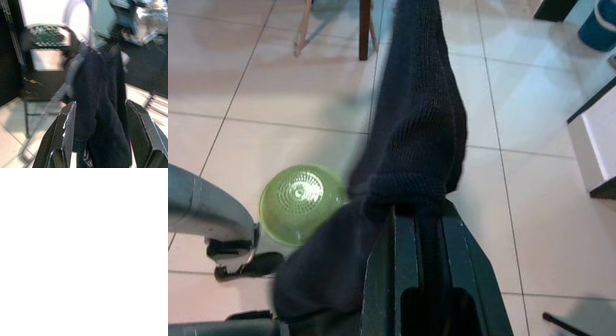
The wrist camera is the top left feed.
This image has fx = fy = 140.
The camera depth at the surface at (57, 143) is 7 cm.
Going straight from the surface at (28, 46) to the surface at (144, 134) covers 95 cm.
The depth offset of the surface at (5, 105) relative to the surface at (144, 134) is 102 cm.
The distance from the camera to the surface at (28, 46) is 90 cm.
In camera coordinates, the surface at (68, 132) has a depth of 8 cm.
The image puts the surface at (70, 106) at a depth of 10 cm.
